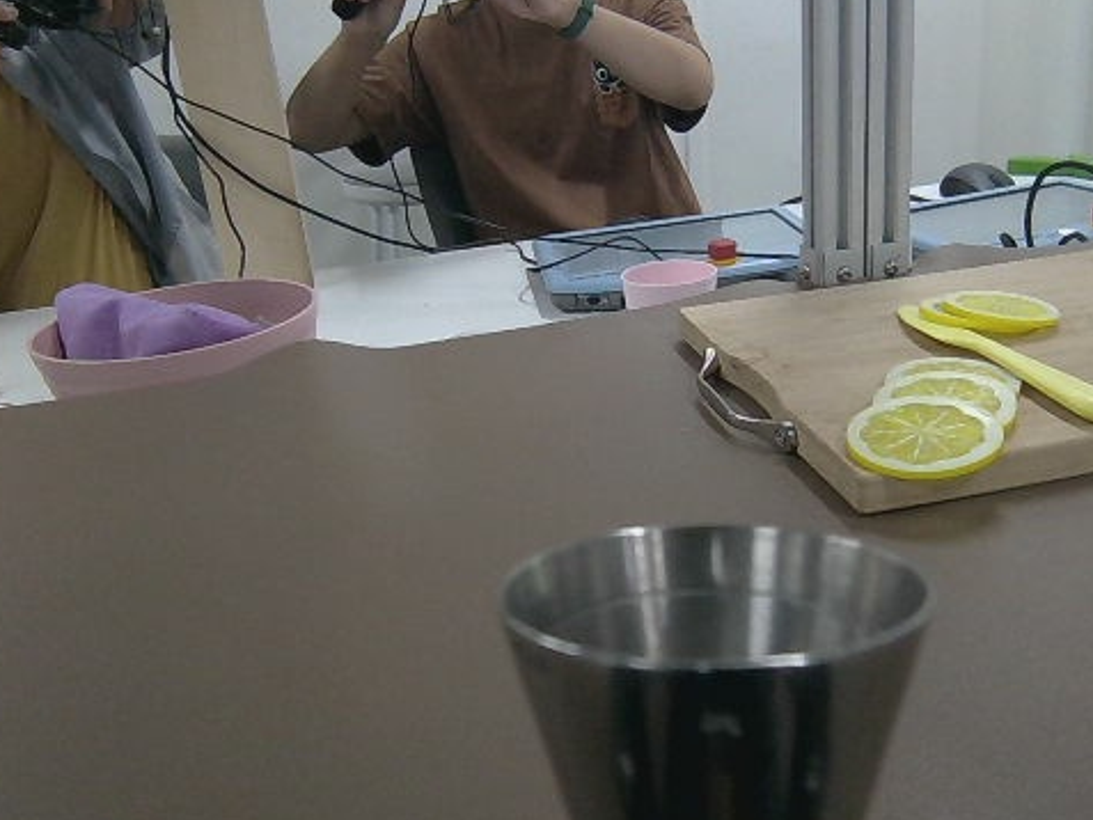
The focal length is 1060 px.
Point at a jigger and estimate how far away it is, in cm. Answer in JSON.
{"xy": [713, 672], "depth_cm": 13.7}
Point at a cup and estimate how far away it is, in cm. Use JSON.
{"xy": [674, 278], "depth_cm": 85.5}
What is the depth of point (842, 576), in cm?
17.6
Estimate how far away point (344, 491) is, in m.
0.461
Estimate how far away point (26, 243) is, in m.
1.395
